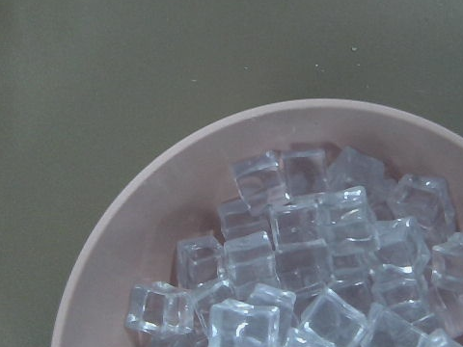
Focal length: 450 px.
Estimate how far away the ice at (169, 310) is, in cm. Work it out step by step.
Physical size ≈ 2.9 cm
Edges: (129, 303), (192, 314)
Size in the image = sqrt((192 - 129)^2 + (314 - 303)^2) = 64 px
Depth = focal length * physical size / size in the image = 450 * 2.9 / 64 = 20.4 cm
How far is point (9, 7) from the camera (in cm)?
27.7
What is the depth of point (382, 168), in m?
0.210
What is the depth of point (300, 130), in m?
0.195
